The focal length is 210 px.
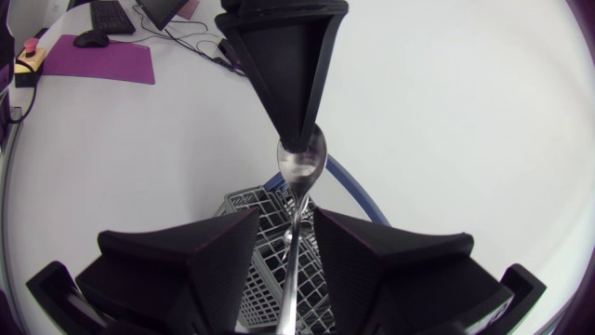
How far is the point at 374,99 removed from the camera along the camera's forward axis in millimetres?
683

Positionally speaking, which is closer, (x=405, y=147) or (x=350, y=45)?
(x=405, y=147)

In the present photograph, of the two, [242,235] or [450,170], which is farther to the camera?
[450,170]

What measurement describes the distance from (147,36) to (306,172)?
0.850 metres

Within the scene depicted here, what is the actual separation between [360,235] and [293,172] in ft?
0.193

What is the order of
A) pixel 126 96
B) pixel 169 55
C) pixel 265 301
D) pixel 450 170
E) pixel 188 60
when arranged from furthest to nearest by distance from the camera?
pixel 188 60
pixel 169 55
pixel 450 170
pixel 126 96
pixel 265 301

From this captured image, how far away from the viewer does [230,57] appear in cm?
89.7

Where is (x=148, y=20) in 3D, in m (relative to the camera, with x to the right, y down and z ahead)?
(-0.653, -0.631, 0.665)

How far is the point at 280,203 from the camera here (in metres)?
0.267

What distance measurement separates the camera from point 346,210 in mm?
636

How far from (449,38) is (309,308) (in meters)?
0.840

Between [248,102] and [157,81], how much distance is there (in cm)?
33.9

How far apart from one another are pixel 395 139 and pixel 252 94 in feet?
1.831

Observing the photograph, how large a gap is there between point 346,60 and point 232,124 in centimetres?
50.1

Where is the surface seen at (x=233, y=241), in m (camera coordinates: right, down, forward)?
(-0.026, 0.040, 0.091)

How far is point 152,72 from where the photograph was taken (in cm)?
46.1

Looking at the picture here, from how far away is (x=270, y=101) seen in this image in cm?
8.7

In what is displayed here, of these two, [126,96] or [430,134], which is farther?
[430,134]

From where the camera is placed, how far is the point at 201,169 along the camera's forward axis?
377 millimetres

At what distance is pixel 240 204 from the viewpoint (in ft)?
0.739

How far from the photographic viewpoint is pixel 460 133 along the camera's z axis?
50.5 centimetres

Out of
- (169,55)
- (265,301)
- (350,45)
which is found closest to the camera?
(265,301)

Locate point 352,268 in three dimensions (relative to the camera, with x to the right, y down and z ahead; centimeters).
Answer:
(2.3, 4.1, 6.8)
